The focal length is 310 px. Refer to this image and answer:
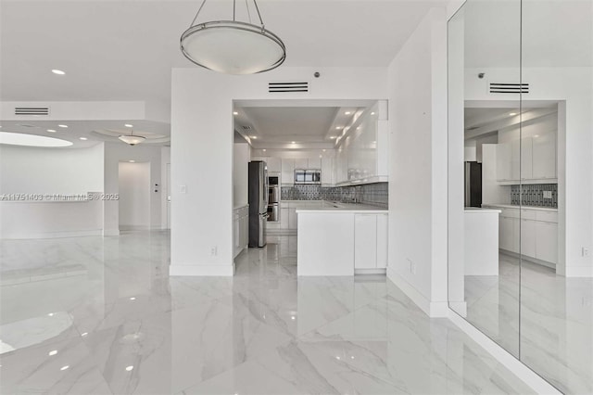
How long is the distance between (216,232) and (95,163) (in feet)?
22.1

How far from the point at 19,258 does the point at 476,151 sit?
6.96m

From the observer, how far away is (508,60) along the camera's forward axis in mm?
1952

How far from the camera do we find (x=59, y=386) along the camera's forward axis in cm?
171

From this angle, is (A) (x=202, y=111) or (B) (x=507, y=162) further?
(A) (x=202, y=111)

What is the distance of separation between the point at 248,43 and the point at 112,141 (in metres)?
7.80

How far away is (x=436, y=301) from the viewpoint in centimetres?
275

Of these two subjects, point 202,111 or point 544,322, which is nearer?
point 544,322

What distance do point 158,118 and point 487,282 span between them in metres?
5.67

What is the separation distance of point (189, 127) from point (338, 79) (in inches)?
80.7

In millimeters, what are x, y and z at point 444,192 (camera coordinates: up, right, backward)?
(46, 1322, -2762)

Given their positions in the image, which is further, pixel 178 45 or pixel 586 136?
pixel 178 45

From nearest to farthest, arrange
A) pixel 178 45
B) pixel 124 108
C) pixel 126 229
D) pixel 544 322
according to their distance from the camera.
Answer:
pixel 544 322 < pixel 178 45 < pixel 124 108 < pixel 126 229

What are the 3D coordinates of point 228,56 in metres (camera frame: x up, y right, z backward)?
(1.00, -0.48, -2.19)

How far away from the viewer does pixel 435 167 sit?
275 cm

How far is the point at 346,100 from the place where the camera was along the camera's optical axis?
409 cm

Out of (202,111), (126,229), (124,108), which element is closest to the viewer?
(202,111)

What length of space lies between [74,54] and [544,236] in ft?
15.9

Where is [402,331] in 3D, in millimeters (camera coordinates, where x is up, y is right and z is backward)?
(-1054, 835, -2430)

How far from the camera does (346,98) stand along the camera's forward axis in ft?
13.2

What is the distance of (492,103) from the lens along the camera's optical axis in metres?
2.18

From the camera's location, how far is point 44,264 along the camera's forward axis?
190 inches

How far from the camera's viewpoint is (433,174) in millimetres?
2750
